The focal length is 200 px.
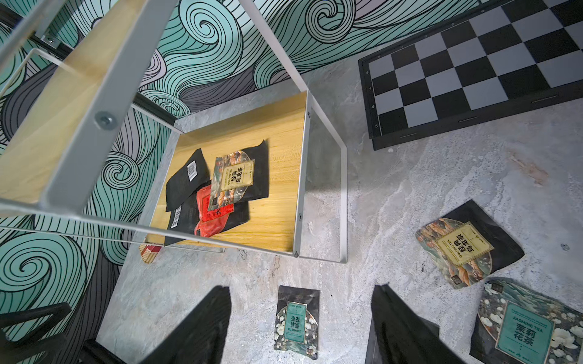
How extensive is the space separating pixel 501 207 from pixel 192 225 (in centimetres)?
41.2

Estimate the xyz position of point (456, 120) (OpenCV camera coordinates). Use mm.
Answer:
(233, -81, 299)

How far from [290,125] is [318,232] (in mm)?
194

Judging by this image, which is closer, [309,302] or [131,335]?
[309,302]

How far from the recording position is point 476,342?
0.237 meters

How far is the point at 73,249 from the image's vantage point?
592 millimetres

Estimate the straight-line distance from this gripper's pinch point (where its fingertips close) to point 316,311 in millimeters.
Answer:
278

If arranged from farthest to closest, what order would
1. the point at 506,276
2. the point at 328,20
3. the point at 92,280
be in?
the point at 92,280 > the point at 328,20 > the point at 506,276

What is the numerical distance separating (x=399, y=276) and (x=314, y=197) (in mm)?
181

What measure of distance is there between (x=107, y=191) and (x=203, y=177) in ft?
1.960

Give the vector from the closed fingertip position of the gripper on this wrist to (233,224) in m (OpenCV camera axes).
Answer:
(-0.078, 0.001, 0.158)

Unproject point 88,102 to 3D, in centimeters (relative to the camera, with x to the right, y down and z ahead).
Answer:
(-9.0, -3.1, 8.8)

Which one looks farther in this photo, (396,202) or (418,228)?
(396,202)

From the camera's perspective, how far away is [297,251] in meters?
0.210

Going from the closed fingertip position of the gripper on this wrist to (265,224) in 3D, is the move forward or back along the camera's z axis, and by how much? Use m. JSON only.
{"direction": "forward", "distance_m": 0.137}

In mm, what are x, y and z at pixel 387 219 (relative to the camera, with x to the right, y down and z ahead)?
(143, 59, 323)

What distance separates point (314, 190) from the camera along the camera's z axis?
0.401 meters

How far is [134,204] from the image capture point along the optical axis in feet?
2.380

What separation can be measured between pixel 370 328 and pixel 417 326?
0.890 ft

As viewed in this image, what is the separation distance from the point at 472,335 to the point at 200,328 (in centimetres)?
31.6

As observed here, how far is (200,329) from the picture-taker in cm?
7.5

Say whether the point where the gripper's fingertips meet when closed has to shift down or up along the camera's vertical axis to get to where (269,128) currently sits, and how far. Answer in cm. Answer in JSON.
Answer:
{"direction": "up", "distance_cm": 11.6}

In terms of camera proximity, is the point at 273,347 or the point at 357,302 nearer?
the point at 357,302

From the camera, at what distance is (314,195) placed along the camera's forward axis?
39.7cm

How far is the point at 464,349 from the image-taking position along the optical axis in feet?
0.790

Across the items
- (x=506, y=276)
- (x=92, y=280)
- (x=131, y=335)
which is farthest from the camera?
(x=92, y=280)

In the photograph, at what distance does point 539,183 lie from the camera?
25.4 cm
